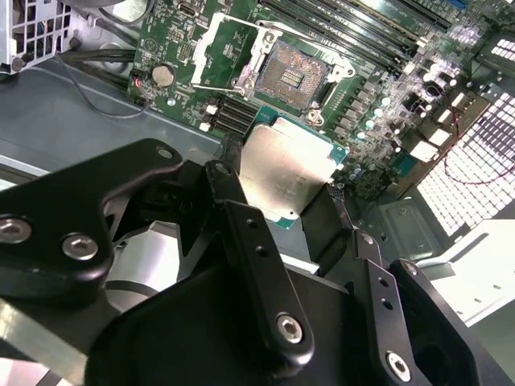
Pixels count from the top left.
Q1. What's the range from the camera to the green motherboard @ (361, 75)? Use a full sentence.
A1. The z-distance from the camera to the green motherboard @ (361, 75) is 30.2 centimeters.

